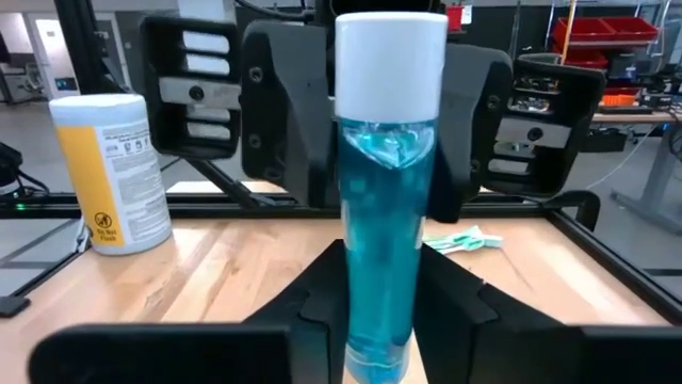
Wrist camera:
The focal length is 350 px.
The z-distance from the camera to point (265, 171) is 14.1 centimeters.
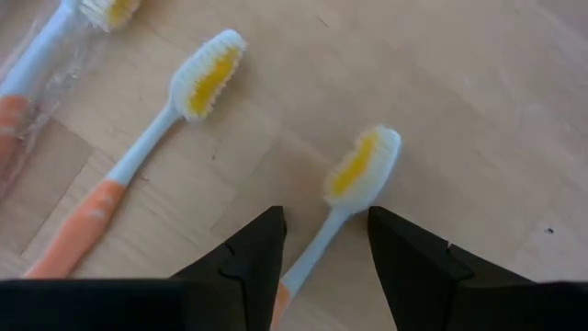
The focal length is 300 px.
The z-distance from the camera to point (504, 65) is 9.8 centimeters.
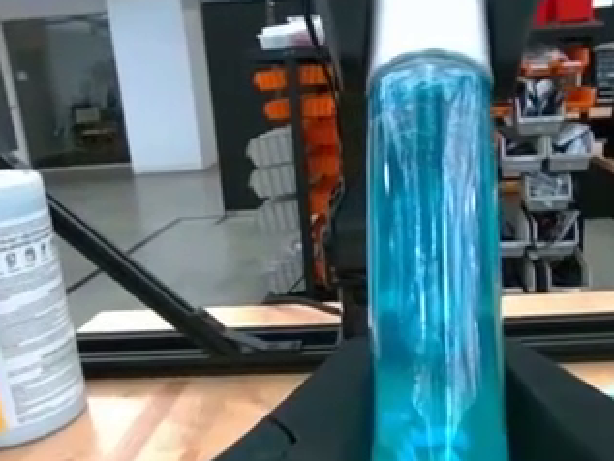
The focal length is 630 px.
The z-distance from the camera to point (593, 432) is 6.6 centimeters.
